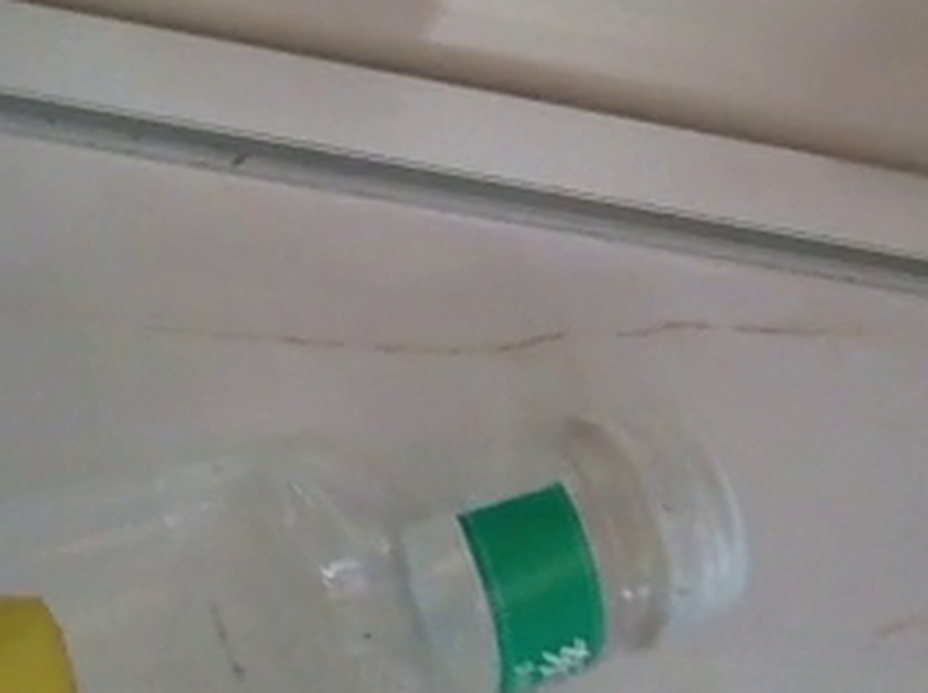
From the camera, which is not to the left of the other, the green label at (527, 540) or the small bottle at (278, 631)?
the green label

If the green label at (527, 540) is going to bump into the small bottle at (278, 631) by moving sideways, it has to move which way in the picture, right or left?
left

